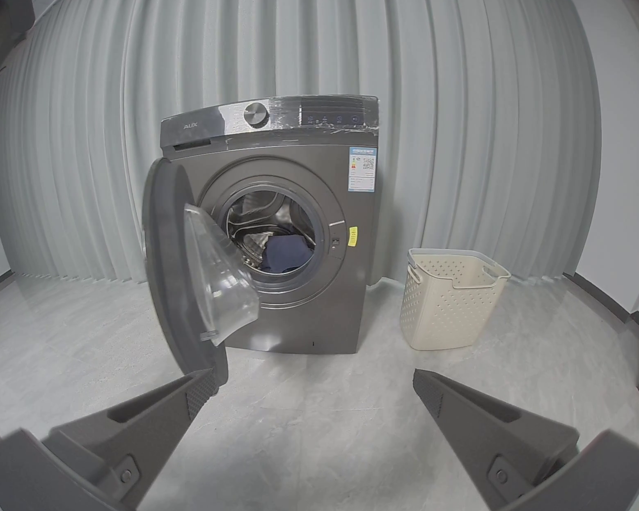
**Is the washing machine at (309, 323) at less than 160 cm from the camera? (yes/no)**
yes

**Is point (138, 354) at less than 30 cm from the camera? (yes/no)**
no

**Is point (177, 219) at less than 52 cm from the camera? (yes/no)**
yes

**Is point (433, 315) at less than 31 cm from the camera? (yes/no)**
no

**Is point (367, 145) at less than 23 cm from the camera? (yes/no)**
no

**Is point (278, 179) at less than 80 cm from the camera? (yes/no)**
yes

